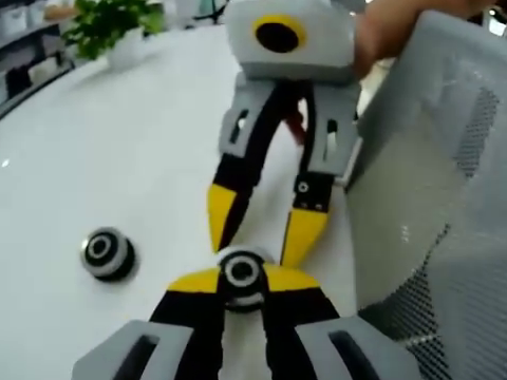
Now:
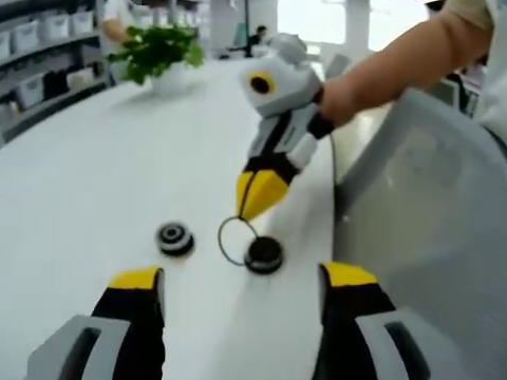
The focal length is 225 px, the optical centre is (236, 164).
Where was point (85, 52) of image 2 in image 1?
[46, 42]
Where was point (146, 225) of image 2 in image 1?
[80, 230]
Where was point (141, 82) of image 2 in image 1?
[94, 57]
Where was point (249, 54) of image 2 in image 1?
[217, 22]
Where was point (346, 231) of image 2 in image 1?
[359, 210]
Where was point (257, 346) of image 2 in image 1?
out of view
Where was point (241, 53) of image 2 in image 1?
[208, 21]
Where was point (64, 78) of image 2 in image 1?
[27, 72]
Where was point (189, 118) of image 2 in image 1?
[145, 86]
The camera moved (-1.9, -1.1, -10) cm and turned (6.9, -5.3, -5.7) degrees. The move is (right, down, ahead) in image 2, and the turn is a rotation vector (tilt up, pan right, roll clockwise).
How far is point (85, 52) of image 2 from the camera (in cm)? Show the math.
In image 1: (46, 42)
Lens distortion: too large to triangulate
Estimated depth: about 208.9 cm
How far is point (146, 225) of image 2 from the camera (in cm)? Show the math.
In image 1: (80, 230)
Lens distortion: too large to triangulate
Estimated depth: about 27.7 cm
